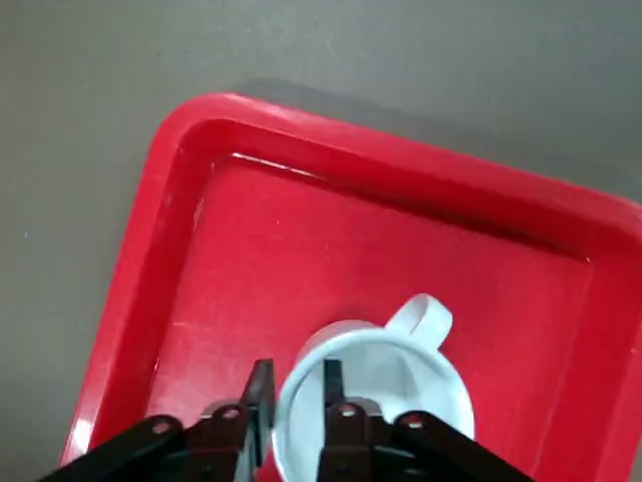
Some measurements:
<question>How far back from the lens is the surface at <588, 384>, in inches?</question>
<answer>Roughly 7.5 in.</answer>
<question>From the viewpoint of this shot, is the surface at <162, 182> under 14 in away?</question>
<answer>Yes.</answer>
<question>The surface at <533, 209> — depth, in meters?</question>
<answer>Roughly 0.190 m.</answer>
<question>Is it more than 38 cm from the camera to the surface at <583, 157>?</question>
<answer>No.</answer>
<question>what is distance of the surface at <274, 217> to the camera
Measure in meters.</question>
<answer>Roughly 0.220 m.</answer>
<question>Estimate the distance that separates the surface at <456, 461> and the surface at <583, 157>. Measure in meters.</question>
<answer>Roughly 0.193 m.</answer>
